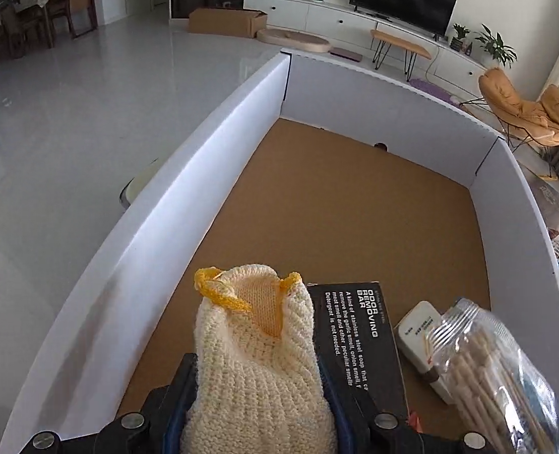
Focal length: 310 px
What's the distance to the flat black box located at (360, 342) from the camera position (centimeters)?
18.8 cm
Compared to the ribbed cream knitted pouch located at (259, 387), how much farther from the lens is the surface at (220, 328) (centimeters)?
2.2 cm
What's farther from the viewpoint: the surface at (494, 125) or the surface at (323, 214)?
the surface at (494, 125)
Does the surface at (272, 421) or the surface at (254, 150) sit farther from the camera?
the surface at (254, 150)
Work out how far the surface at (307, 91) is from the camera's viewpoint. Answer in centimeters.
37.7 cm
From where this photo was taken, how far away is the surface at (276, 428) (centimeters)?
7.3 cm
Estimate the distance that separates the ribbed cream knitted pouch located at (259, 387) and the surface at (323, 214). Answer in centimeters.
23.8 cm
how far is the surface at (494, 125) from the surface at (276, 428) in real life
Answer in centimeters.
258.3 cm
